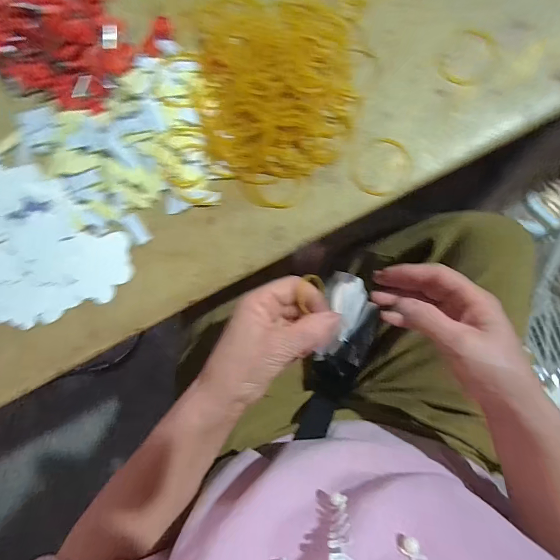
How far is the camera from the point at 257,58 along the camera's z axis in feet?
0.94

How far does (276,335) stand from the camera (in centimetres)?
26.7

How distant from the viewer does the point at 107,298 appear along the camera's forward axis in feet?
0.98

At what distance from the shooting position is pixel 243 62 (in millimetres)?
288

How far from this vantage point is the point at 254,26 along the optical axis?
0.29 meters

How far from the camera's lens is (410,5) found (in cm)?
28.8

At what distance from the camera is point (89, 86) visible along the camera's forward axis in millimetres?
298

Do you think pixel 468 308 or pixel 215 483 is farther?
pixel 215 483

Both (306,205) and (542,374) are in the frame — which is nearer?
(306,205)

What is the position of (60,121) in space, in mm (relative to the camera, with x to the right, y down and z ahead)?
(-194, -140, 300)

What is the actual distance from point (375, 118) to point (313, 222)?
0.10m

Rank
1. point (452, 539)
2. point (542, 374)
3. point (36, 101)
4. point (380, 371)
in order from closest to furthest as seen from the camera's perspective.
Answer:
1. point (452, 539)
2. point (36, 101)
3. point (380, 371)
4. point (542, 374)

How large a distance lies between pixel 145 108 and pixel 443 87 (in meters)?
0.25

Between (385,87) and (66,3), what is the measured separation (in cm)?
27.9

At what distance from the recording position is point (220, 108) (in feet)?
0.96

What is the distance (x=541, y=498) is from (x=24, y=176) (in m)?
0.51

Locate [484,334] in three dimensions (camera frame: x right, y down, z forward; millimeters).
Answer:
(159, 43, 265)

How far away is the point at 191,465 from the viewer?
0.29 m

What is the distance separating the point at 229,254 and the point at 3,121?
0.24 m

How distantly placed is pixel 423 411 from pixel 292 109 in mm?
382

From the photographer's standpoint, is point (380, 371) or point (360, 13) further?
point (380, 371)

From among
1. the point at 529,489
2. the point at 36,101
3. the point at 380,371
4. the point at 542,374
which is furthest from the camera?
the point at 542,374

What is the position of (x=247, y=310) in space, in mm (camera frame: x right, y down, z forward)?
(-26, 25, 276)
